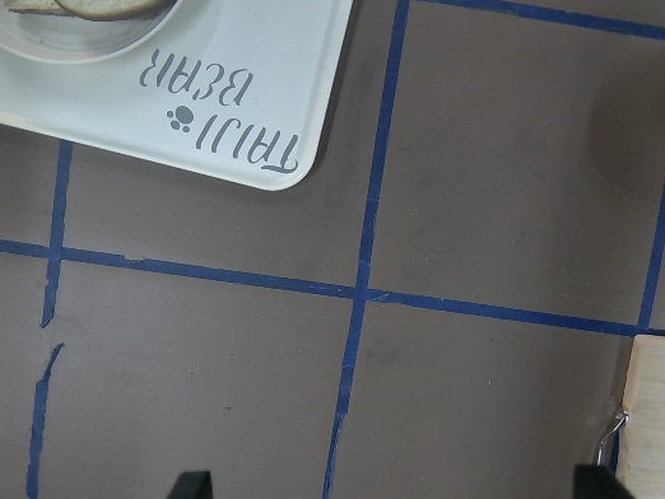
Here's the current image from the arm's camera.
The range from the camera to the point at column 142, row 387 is 48 centimetres.
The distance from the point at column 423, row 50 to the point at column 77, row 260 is 32 centimetres.
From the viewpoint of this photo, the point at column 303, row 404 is 49 centimetres away.
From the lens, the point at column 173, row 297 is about 48 centimetres away.
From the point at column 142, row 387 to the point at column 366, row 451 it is 19 centimetres.
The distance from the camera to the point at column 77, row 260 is 47 centimetres.
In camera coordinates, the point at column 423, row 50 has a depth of 46 centimetres.
